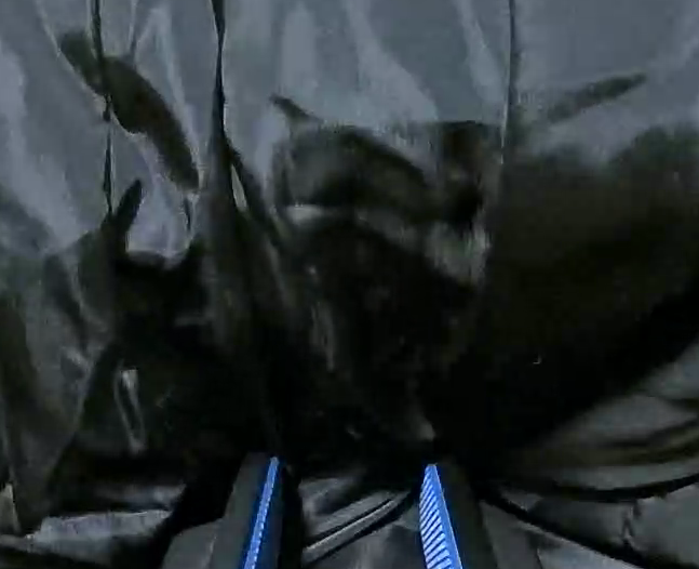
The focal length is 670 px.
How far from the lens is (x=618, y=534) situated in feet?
0.332

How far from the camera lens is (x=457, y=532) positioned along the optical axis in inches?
3.54

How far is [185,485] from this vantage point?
109mm

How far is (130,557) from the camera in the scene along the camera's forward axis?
108 millimetres

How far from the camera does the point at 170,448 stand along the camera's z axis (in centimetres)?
10.6
